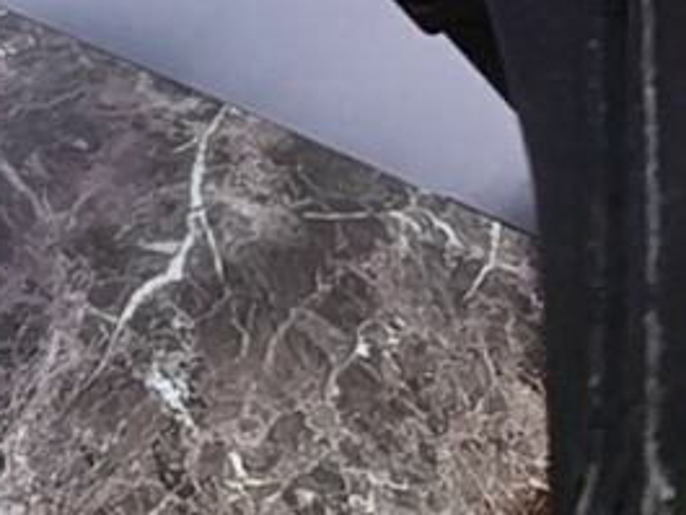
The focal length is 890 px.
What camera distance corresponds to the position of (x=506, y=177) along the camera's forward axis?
57.7cm

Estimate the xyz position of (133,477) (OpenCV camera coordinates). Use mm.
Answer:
(-67, 71, 275)

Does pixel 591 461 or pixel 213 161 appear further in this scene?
pixel 213 161

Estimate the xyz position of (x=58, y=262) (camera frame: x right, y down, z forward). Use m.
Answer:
(-0.112, 0.003, 0.338)

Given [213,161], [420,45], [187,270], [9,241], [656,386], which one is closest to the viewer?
[656,386]

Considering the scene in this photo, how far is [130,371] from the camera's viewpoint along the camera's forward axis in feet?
1.016

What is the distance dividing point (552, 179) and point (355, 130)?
0.505m

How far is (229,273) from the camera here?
1.233 feet

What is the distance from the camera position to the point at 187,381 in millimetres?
318

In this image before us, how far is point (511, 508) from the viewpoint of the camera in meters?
0.331

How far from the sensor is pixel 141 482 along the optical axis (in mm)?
275

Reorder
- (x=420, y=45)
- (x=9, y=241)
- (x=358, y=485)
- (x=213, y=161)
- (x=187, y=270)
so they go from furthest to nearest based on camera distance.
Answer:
(x=420, y=45)
(x=213, y=161)
(x=187, y=270)
(x=9, y=241)
(x=358, y=485)

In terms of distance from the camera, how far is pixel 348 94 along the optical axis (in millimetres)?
562

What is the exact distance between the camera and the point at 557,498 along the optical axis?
0.065 meters

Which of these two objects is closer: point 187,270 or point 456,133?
point 187,270

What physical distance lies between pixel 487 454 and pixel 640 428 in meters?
0.299

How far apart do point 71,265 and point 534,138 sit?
29.1 centimetres

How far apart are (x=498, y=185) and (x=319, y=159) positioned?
0.493 ft

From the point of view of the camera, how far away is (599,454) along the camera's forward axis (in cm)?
6.3

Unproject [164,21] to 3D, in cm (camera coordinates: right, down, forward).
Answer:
(-11.5, -15.2, 55.3)

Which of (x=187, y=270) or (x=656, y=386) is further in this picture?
(x=187, y=270)

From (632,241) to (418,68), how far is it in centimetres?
49.6

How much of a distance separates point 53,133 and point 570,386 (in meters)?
0.377
